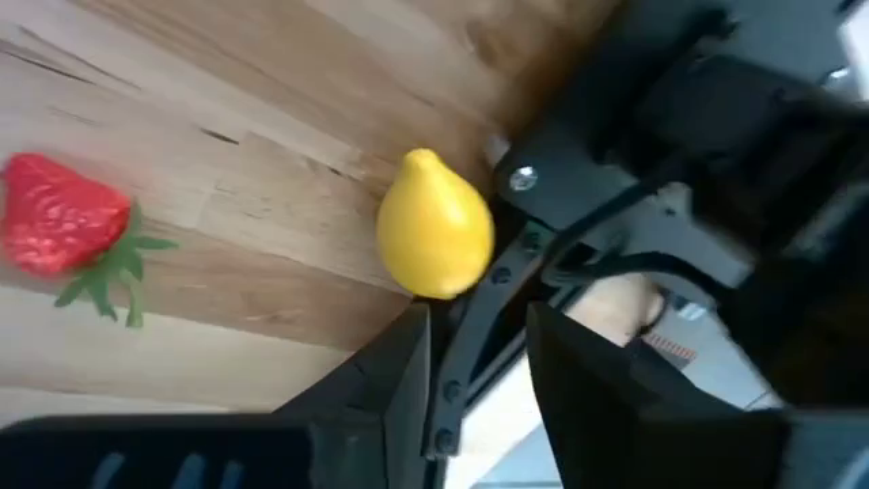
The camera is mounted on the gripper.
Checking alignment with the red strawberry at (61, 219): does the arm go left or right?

left

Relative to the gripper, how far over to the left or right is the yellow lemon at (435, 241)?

1.3 centimetres to the left

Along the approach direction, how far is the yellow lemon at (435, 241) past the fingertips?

5.2 centimetres

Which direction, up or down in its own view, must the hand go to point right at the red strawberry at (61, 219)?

up

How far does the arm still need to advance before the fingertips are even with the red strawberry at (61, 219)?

3.2 centimetres

